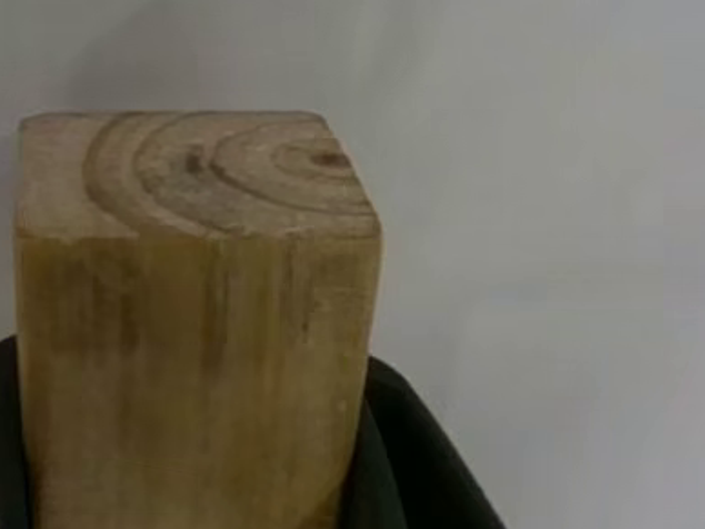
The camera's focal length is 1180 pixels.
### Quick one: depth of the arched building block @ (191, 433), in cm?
roughly 9.9 centimetres

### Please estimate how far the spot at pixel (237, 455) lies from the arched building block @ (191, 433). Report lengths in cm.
roughly 0.5 centimetres

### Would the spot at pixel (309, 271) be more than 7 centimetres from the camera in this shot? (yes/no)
yes

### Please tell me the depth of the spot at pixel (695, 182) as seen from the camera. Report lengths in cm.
roughly 14.3 centimetres

